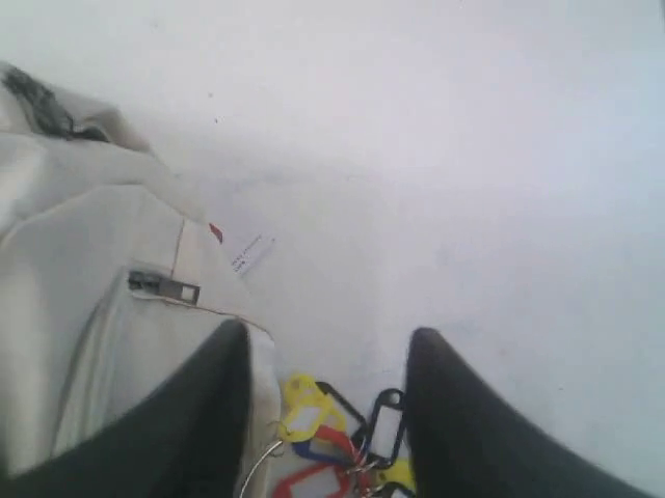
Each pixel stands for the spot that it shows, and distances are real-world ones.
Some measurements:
How long would a straight line from the spot at (51, 136) to the spot at (197, 387) be?
16cm
Is the spot at (197, 387) or the spot at (51, 136) the nearer one?
The spot at (197, 387)
From this vantage point, how far off is the spot at (310, 38)?
42cm
I want to know how far the spot at (604, 17) is from the camera.
46cm
